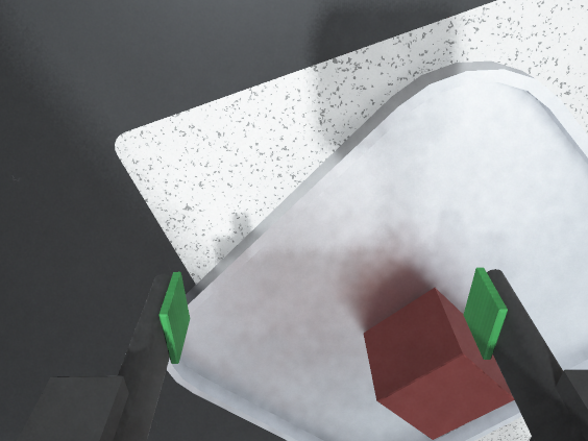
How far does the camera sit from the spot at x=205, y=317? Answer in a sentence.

The camera is 288 millimetres from the spot at x=205, y=317.

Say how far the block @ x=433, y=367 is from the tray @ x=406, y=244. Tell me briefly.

Estimated: 69 millimetres.

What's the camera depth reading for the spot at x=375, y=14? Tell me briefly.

Around 197 millimetres.

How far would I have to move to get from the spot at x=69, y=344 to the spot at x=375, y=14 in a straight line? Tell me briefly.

Close to 277 millimetres.

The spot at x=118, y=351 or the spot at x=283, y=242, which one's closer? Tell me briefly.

Should be the spot at x=283, y=242.

